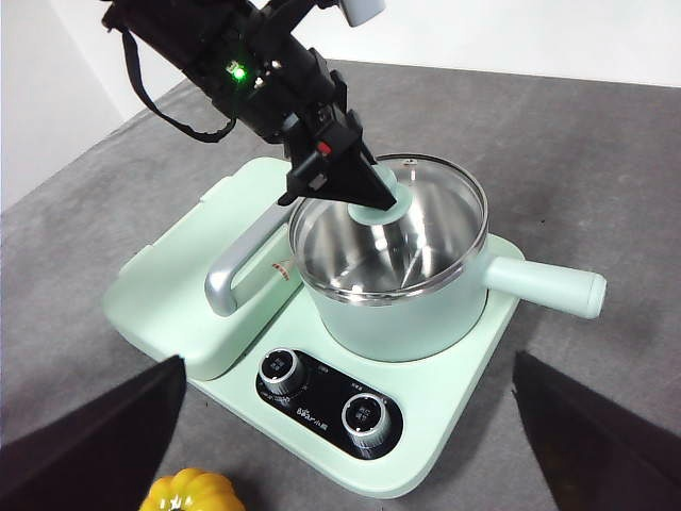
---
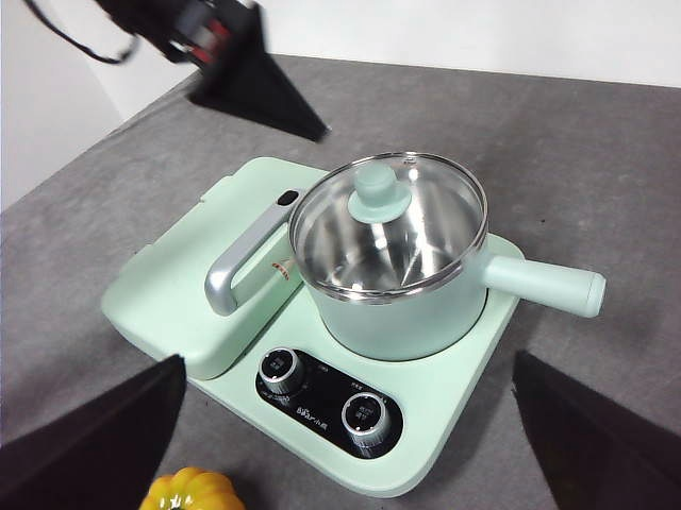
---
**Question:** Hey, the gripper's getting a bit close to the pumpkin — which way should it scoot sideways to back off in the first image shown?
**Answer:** Right.

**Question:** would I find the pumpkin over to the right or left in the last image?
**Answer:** Left.

